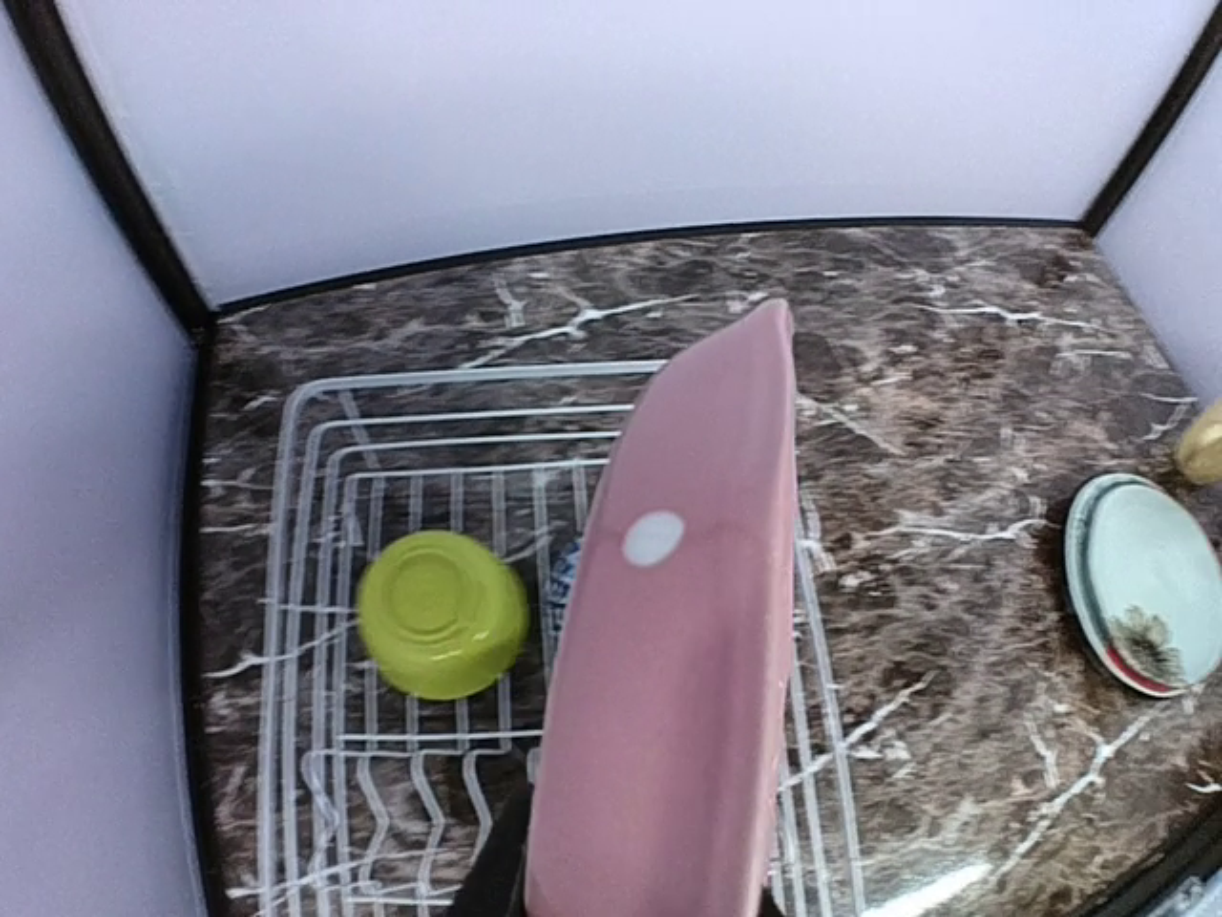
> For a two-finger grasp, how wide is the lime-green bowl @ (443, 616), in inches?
4.1 inches.
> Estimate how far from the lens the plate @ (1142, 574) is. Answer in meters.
0.443 meters.
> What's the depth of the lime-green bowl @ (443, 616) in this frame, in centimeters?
36.8 centimeters.
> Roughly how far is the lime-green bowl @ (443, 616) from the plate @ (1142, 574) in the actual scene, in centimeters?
59.0 centimeters.
